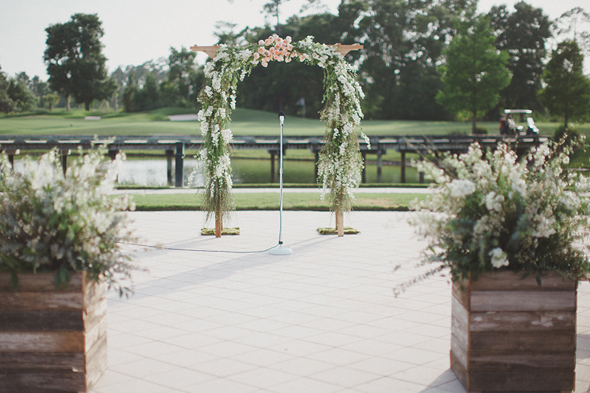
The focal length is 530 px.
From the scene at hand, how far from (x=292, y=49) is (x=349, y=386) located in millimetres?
5948

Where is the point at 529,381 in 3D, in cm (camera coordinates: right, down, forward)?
(139, 110, 316)

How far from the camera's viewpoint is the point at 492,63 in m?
39.3

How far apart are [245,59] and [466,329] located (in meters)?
5.91

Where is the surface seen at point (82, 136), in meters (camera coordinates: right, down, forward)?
(-10.19, -2.88, 25.34)

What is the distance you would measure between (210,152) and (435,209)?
214 inches

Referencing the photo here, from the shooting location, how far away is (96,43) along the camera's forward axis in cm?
5801

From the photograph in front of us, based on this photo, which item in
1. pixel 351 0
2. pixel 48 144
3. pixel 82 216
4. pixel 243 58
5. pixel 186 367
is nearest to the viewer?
pixel 82 216

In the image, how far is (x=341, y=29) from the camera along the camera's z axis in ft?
180

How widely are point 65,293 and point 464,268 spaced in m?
2.25

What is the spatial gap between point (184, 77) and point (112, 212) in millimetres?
62234

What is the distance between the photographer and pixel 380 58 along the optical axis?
5607 cm

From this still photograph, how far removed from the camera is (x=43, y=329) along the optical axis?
2.98 metres

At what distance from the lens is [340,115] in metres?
8.22

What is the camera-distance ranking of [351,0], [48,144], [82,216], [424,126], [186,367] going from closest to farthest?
1. [82,216]
2. [186,367]
3. [48,144]
4. [424,126]
5. [351,0]

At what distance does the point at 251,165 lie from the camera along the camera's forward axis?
109 ft

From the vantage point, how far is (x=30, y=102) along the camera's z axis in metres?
60.1

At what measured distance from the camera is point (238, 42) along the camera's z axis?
58451 millimetres

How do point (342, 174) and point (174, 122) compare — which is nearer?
point (342, 174)

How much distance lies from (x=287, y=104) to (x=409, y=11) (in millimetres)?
16359

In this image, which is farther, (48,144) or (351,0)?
(351,0)

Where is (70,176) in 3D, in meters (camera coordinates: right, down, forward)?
(-1.26, -0.11, 2.97)

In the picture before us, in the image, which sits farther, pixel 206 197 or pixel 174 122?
pixel 174 122
